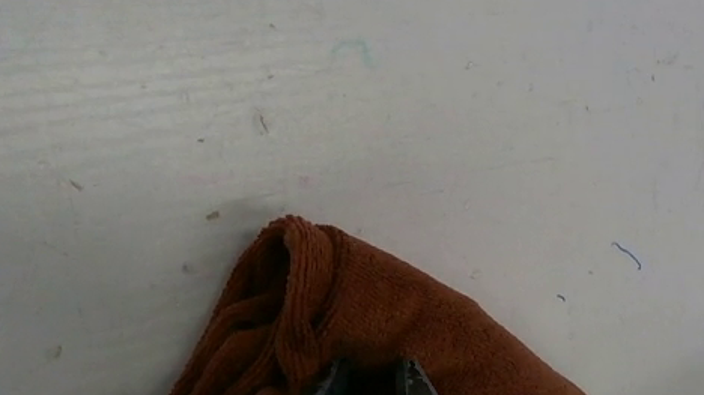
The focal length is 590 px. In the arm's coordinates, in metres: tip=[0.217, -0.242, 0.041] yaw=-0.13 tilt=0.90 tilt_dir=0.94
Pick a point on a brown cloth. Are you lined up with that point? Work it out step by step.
Brown cloth: at (313, 296)
Spot straight below the gripper: (373, 367)
Offset right in the picture ≈ -0.014 m
Offset up in the picture ≈ 0.018 m
Picture right, in the arm's axes = (cos(yaw), sin(yaw)) = (cos(-0.13), sin(-0.13)) = (0.992, -0.130)
Picture up, in the arm's axes = (-sin(yaw), cos(yaw)) = (0.130, 0.992)
Move = offset right * picture right + offset up * picture up = -0.014 * (0.992, -0.130) + 0.018 * (0.130, 0.992) = (-0.012, 0.020) m
New position = tip + move = (0.217, -0.242) + (-0.012, 0.020) = (0.205, -0.222) m
Length of the move = sqrt((-0.012)^2 + 0.020^2) = 0.023 m
Lined up (within 0.02 m)? 0.023 >= 0.02, so no
